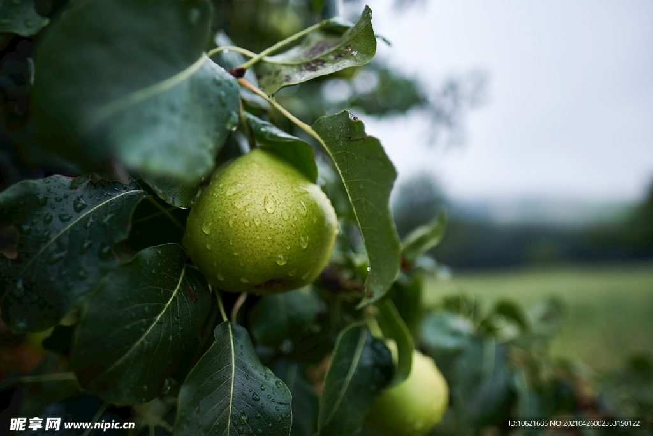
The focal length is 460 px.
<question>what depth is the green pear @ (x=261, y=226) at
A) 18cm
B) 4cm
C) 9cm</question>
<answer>A)</answer>
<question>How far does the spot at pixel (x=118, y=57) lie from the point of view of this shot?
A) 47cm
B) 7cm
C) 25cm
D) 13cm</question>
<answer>D)</answer>
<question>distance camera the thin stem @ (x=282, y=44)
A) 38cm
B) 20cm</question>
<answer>B)</answer>
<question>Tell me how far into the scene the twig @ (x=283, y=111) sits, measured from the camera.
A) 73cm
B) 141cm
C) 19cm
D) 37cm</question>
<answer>C)</answer>
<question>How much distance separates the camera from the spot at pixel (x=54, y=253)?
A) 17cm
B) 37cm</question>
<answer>A)</answer>
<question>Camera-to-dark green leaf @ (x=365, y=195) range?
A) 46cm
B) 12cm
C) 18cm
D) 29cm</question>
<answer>C)</answer>
